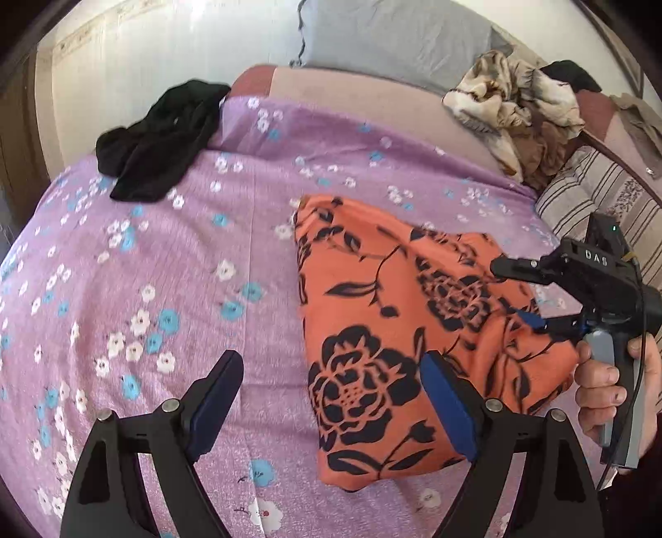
(1) How far is it from the black garment at pixel [157, 137] over to the crumpled beige blanket at pixel [513, 112]? (in centimeters)
Solution: 83.5 cm.
(2) distance camera the purple flowered bedspread at pixel [166, 269]
(in centimeters)
Solution: 23.6 cm.
(3) Give the depth of the crumpled beige blanket at pixel [513, 112] relative to the camera. (in centimeters)
Solution: 42.6 cm.
